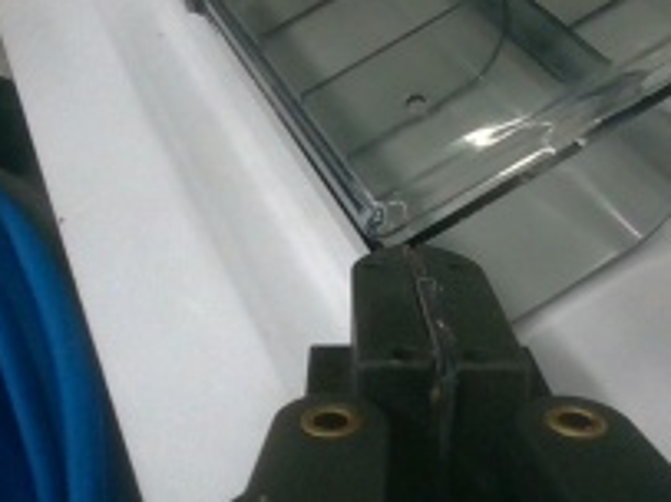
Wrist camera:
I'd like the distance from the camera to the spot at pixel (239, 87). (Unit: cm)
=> roughly 20.7 cm
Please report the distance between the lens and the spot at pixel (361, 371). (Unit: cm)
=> roughly 7.5 cm
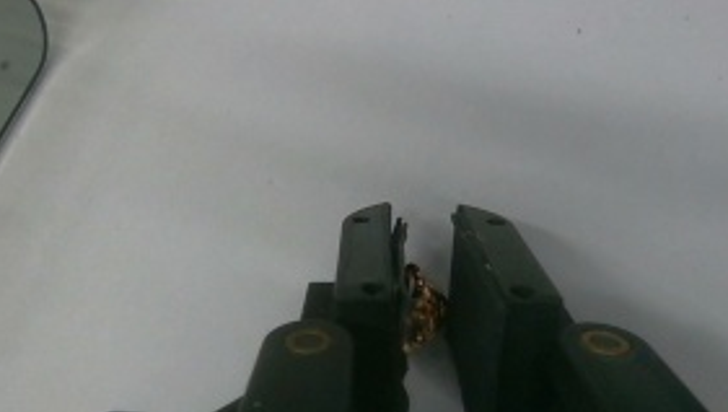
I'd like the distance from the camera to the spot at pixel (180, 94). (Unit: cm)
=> roughly 14.1 cm
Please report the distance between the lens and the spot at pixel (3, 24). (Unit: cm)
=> roughly 16.0 cm
